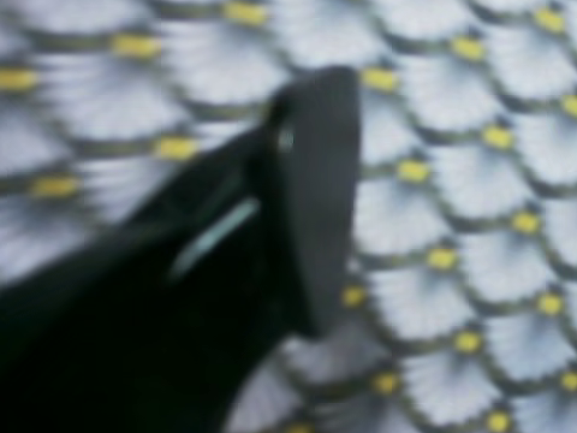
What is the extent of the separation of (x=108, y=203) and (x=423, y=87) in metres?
0.088

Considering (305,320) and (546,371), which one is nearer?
(305,320)

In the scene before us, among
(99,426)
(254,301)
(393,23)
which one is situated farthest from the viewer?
(393,23)

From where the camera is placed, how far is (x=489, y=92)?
186mm

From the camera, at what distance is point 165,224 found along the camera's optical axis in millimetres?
87

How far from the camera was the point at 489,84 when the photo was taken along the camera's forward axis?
7.30 inches

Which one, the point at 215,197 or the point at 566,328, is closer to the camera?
the point at 215,197

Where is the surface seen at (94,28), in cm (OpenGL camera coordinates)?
(-4.6, 4.8, -17.9)

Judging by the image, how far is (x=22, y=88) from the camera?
0.180 m

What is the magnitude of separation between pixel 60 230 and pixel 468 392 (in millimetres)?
120

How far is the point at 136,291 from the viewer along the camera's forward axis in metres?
0.078

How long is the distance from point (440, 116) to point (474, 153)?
15 mm

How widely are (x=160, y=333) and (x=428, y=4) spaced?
135 mm

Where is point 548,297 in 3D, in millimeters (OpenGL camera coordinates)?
(80, -27, -196)

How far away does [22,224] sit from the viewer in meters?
0.185

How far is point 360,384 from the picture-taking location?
195mm

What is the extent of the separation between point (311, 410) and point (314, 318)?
9.9 cm

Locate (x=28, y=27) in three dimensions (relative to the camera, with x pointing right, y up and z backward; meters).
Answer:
(-0.061, 0.047, -0.179)

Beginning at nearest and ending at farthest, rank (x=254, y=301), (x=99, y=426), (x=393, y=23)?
(x=99, y=426) → (x=254, y=301) → (x=393, y=23)

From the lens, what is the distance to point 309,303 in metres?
0.103

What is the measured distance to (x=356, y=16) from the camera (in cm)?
18.2

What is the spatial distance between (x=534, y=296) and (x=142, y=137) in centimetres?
12.0
